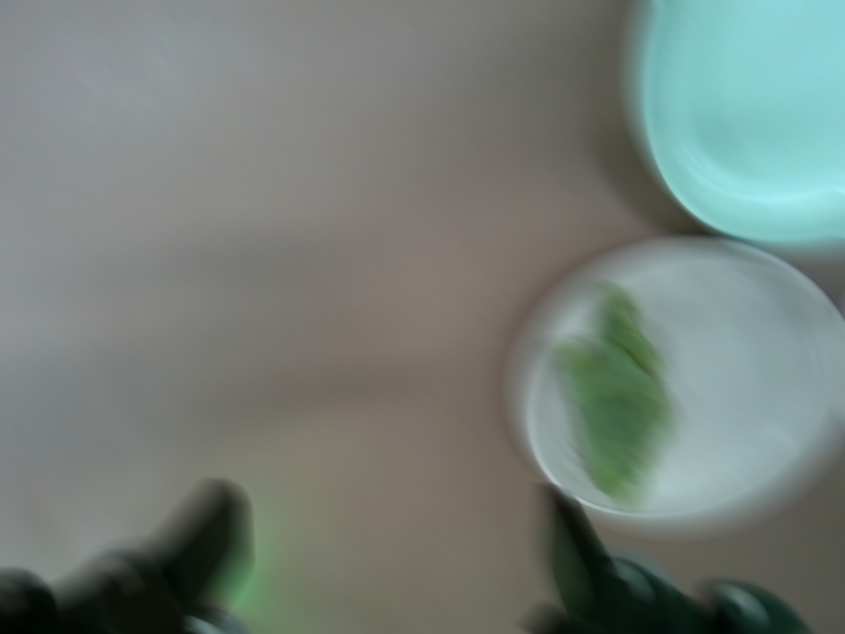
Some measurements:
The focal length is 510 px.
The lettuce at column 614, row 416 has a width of 5.9 centimetres.
